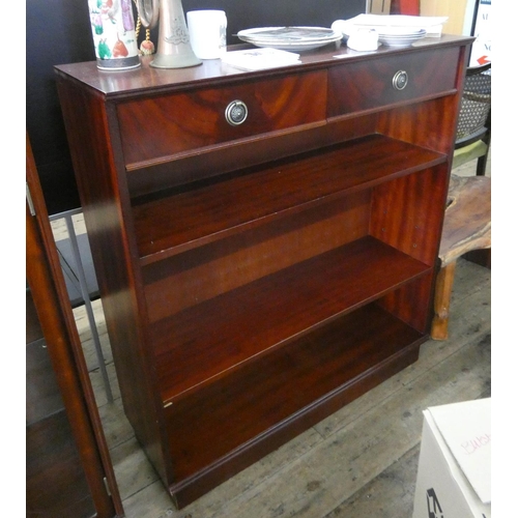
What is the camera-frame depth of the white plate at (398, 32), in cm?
116.1
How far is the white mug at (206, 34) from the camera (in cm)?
103.7
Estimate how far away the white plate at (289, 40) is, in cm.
112.5
